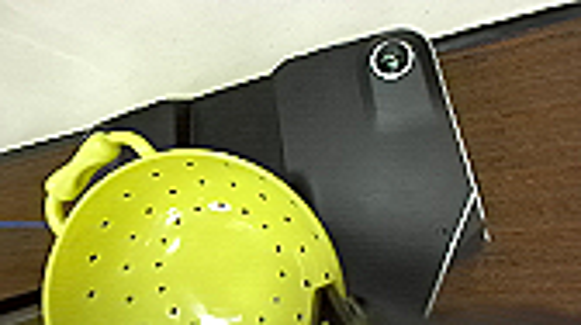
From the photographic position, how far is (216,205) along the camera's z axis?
150 millimetres

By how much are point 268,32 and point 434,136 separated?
0.496 meters

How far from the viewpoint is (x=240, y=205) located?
0.152 m

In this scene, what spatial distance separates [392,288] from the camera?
36.7cm

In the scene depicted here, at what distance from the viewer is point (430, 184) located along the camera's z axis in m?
0.387

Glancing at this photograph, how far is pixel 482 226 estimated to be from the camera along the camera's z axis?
389 mm

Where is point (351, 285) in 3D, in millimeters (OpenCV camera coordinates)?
(76, 153, 387)

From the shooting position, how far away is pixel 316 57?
46.8 centimetres

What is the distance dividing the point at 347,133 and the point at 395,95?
0.082 metres

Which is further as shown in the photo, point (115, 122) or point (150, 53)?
point (150, 53)

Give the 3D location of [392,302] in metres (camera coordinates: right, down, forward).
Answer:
(0.119, 0.163, 0.362)

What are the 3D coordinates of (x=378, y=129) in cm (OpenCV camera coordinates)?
(12.0, -4.4, 42.3)

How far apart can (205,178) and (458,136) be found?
35.2cm

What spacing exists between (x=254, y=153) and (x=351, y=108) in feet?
0.561

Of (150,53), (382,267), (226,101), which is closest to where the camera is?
(382,267)

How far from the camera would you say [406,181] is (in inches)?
15.63

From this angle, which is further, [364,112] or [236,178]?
[364,112]

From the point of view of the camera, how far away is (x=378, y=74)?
16.97 inches

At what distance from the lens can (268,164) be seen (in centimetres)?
49.2

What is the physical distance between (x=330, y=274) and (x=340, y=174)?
28.5cm

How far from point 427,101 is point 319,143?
15.1cm

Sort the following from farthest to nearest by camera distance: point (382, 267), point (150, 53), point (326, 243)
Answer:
point (150, 53)
point (382, 267)
point (326, 243)

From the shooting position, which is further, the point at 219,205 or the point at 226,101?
the point at 226,101
